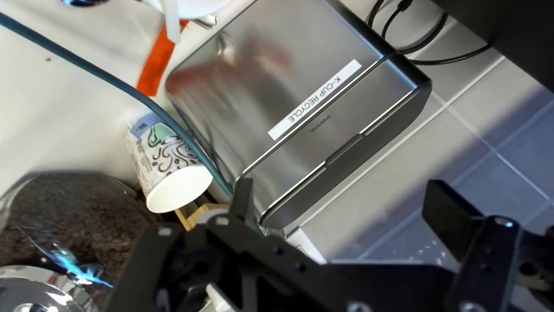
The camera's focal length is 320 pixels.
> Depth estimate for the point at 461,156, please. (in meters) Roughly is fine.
0.53 meters
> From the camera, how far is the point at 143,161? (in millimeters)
377 millimeters
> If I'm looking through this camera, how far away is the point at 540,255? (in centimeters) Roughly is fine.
11 centimeters
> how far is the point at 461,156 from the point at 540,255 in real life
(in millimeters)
470 millimeters
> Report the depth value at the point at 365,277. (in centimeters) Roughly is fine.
9 centimeters
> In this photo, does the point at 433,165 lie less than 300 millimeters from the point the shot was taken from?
no
